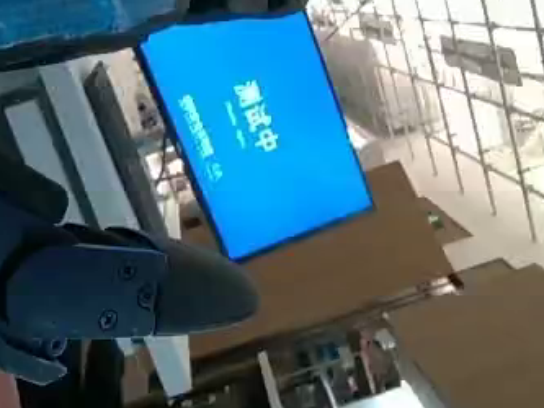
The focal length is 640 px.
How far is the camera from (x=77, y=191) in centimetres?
110.5

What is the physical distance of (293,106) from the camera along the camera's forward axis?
52.67 inches

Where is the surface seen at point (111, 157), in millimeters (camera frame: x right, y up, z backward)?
(-303, 88, -1187)

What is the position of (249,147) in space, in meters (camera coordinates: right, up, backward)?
(-0.050, 0.118, -1.335)

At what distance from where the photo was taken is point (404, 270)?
3.919 m

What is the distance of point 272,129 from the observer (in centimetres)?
133.8

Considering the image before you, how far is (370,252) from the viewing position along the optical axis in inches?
156.37

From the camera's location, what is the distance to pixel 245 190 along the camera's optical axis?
1.354 meters

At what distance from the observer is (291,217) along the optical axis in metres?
1.393

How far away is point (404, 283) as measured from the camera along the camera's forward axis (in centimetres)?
387.3

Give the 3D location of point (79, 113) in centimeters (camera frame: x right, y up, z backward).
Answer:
(-32.9, 15.4, -105.6)

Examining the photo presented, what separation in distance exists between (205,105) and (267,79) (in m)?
0.139

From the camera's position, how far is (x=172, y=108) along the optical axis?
4.188 ft
